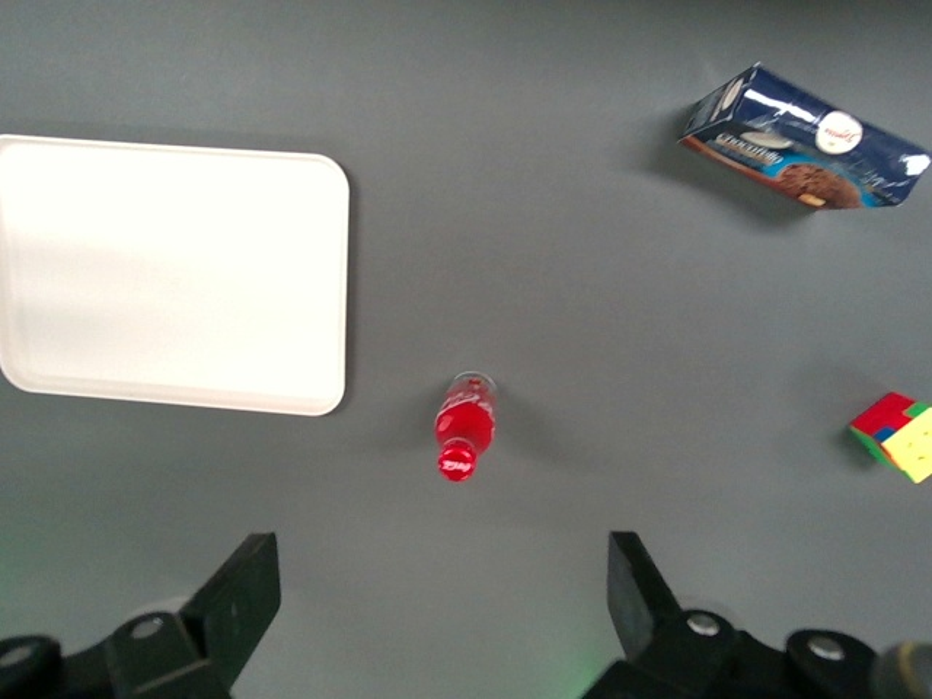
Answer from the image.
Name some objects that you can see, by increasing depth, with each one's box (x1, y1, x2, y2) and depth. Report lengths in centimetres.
- blue cookie box: [682, 64, 932, 208], 42.1 cm
- red soda bottle: [434, 371, 497, 482], 46.7 cm
- colorful puzzle cube: [849, 393, 932, 483], 53.9 cm
- white plastic tray: [0, 135, 350, 415], 58.5 cm

